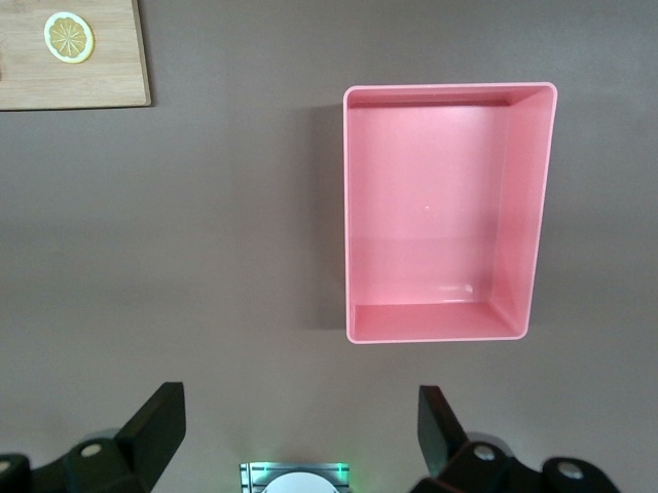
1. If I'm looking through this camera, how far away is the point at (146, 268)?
Roughly 23.8 in
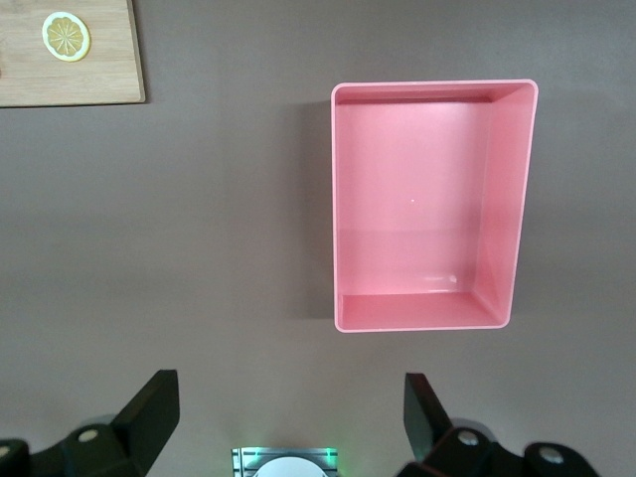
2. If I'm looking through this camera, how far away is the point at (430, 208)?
Roughly 22.8 in
